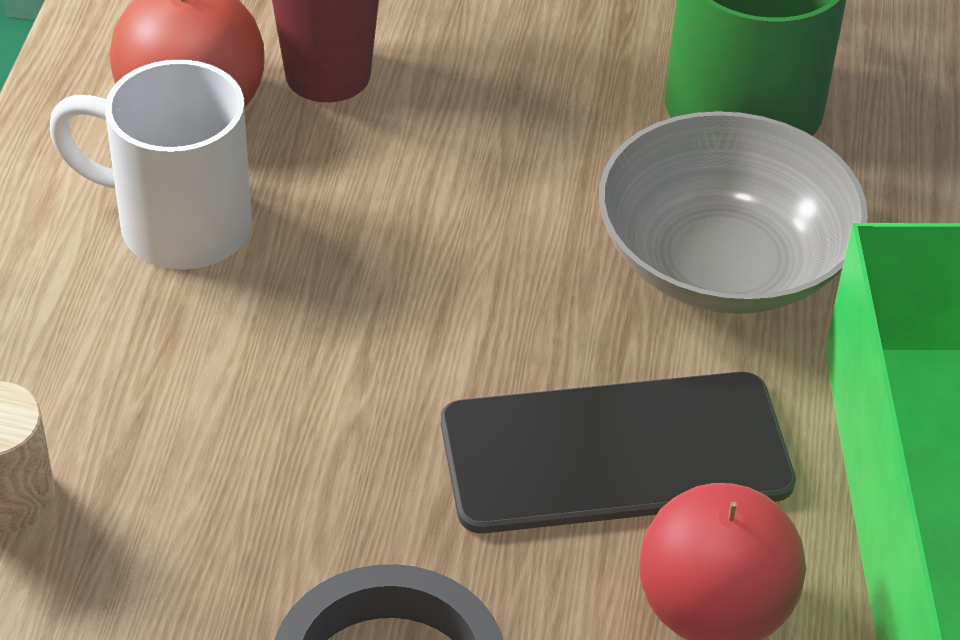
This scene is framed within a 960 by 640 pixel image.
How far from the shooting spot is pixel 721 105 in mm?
1132

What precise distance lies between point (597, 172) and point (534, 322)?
0.115 meters

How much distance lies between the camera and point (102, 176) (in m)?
1.095

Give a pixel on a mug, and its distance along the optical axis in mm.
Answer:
[170, 185], 1041 mm

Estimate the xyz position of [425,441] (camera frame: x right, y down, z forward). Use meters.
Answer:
(-0.026, 0.057, 1.012)

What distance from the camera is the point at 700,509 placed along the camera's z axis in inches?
35.73

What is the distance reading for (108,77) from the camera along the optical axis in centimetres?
118.2

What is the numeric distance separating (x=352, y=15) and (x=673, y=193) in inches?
7.59

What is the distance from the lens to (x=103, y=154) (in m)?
1.140

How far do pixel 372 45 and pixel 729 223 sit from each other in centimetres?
21.9

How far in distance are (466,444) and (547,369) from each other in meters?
0.068

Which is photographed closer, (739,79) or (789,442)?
(789,442)

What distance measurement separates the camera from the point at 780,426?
1024mm

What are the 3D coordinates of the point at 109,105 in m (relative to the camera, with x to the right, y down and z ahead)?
(-0.181, -0.105, 1.046)

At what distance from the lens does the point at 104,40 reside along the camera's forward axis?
1204mm

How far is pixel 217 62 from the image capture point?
110.4 cm

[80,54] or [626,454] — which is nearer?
[626,454]

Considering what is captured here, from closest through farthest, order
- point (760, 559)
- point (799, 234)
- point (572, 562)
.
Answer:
point (760, 559) < point (572, 562) < point (799, 234)
